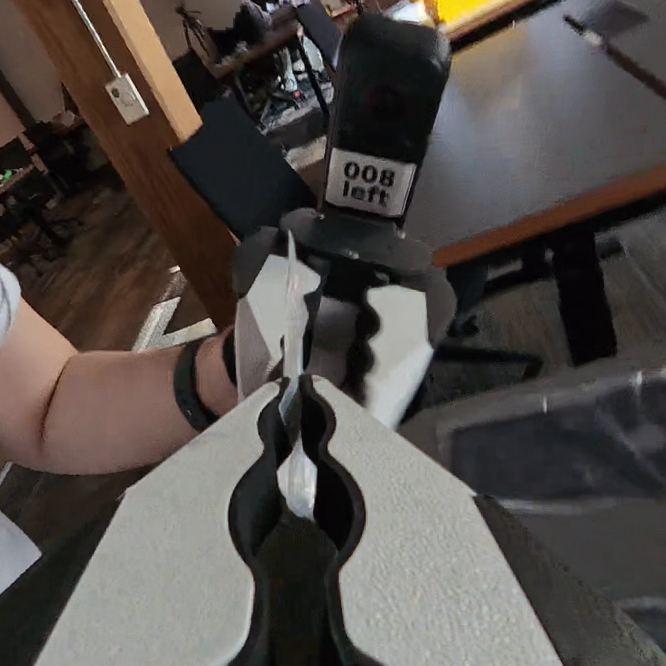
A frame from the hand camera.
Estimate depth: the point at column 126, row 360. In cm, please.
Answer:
45.2
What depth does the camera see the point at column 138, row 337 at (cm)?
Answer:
347.5
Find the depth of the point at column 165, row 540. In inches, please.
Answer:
3.2
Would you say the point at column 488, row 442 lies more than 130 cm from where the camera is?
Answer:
no
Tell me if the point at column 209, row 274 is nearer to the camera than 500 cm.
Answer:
yes
